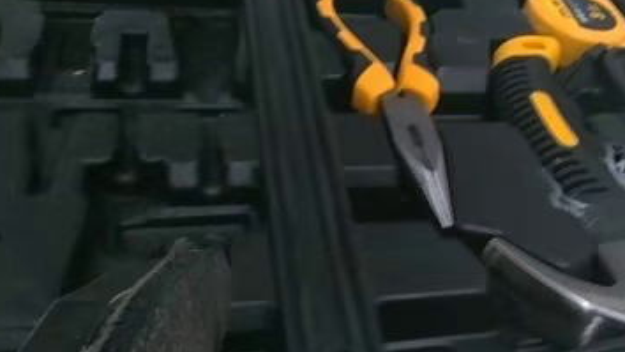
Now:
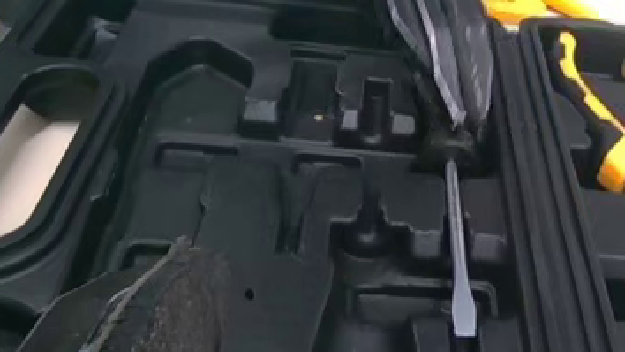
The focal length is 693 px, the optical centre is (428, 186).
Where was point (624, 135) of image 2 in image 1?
[372, 63]
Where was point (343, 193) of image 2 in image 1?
[97, 137]
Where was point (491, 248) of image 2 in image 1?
[245, 173]
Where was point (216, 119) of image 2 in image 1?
out of view
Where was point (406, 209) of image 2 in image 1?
[163, 146]
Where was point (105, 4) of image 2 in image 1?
out of view
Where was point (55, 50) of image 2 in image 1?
out of view
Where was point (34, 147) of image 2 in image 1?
out of view
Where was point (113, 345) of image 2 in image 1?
on the gripper
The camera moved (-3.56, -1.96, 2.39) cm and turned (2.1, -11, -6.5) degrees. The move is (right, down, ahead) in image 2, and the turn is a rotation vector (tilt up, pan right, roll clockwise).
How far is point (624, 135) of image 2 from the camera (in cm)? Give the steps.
Match in image 1: (372, 63)
Lens distortion: small
With the camera's turn undone = (372, 63) rotated by (-2.1, 11, 6.5) degrees = (518, 91)
Shift in x = 518 − 624 = -106 px
Pixels from centre = 518 − 428 = 90 px
Depth = (focal length × move right − pixels from centre × move ahead) / shift = (693 × (-3.56) − 90 × 2.39) / (-106) = (-2467.08 − 215.1) / (-106) = -2682.18 / (-106) = 25.3 cm
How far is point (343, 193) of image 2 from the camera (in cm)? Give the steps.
Match in image 1: (97, 137)
Lens distortion: small
With the camera's turn undone = (97, 137) rotated by (-2.1, 11, 6.5) degrees = (254, 138)
Shift in x = 254 − 343 = -89 px
Pixels from centre = 254 − 428 = -174 px
Depth = (focal length × move right − pixels from centre × move ahead) / shift = (693 × (-3.56) − (-174) × 2.39) / (-89) = (-2467.08 − (-415.86)) / (-89) = -2051.22 / (-89) = 23.0 cm
